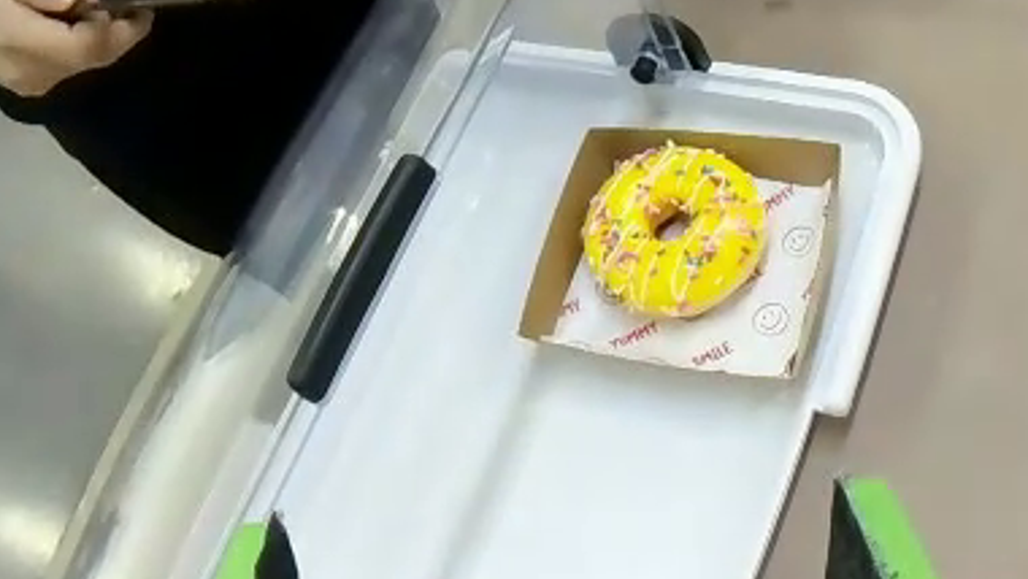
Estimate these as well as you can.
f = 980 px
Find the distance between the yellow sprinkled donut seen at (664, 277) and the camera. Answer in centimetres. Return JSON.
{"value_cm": 47.4}

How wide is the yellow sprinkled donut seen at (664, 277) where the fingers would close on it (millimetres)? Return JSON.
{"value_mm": 93}

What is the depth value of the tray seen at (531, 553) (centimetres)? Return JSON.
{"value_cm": 45.6}

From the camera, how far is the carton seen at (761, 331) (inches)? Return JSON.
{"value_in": 18.6}

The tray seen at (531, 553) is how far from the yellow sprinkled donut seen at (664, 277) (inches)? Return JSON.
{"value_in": 5.9}

